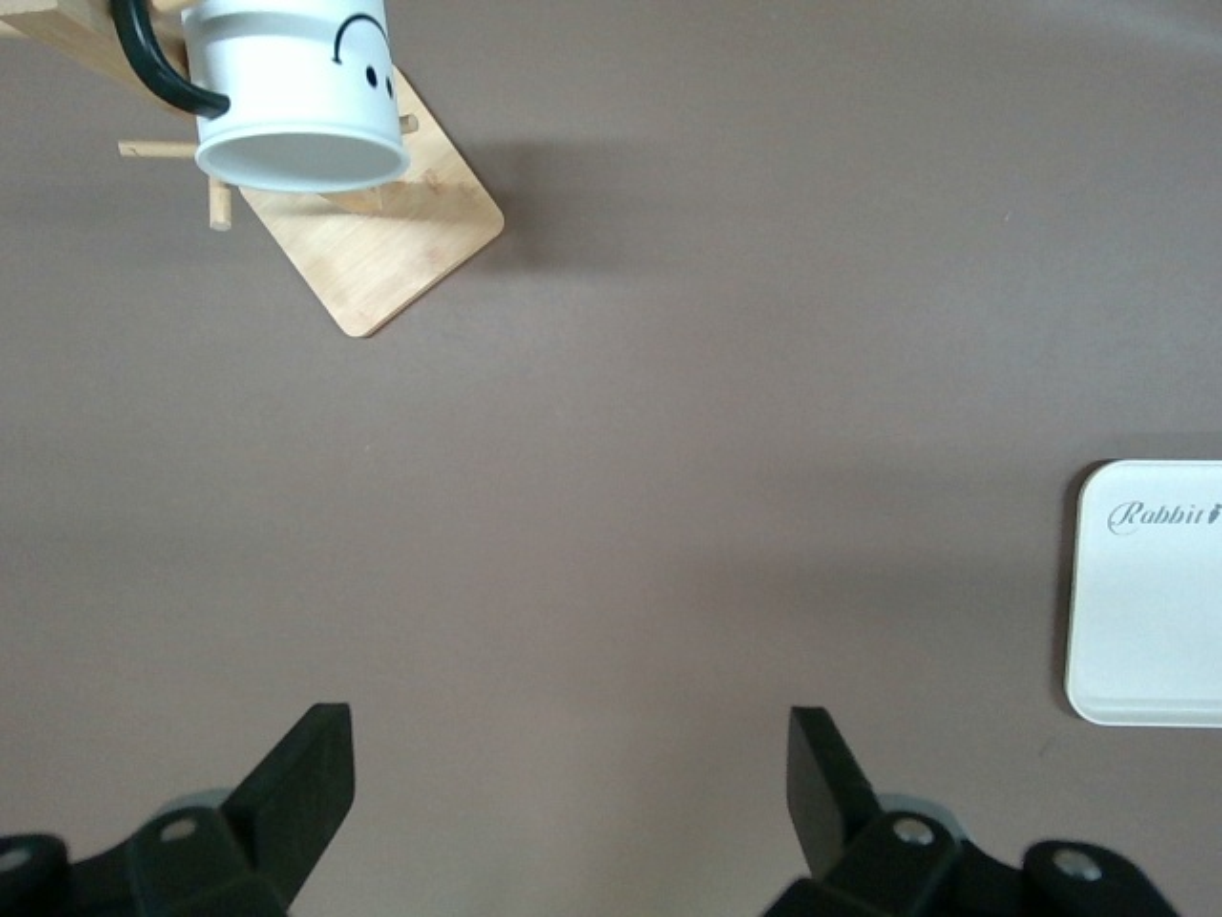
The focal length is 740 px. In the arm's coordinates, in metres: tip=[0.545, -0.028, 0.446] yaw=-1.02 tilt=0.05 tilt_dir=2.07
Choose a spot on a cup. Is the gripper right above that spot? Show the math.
Cup: pixel (291, 100)
Spot straight below the gripper: (633, 495)
Offset right in the picture ~ -0.132 m
Offset up in the picture ~ 0.207 m
Picture right, in the arm's axes = (cos(yaw), sin(yaw)) = (cos(-1.02), sin(-1.02)) = (0.523, -0.852)
Picture up, in the arm's axes = (-sin(yaw), cos(yaw)) = (0.852, 0.523)
Move = offset right * picture right + offset up * picture up = -0.132 * (0.523, -0.852) + 0.207 * (0.852, 0.523) = (0.107, 0.221) m
Target = tip + move = (0.545, -0.028) + (0.107, 0.221) = (0.652, 0.193) m
Distance to move = sqrt(0.107**2 + 0.221**2) = 0.246 m
Lined up (within 0.02 m)? 0.246 >= 0.02, so no
